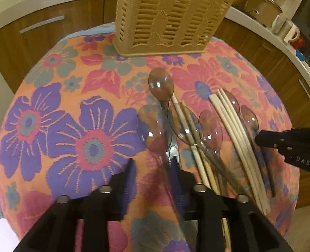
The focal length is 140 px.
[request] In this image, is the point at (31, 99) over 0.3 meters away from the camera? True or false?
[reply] False.
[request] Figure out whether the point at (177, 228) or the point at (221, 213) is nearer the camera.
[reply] point at (221, 213)
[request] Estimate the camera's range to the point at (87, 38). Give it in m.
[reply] 0.207
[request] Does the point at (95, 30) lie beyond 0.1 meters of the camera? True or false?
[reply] True.
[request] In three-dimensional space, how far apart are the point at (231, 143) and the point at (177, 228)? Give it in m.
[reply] 0.128
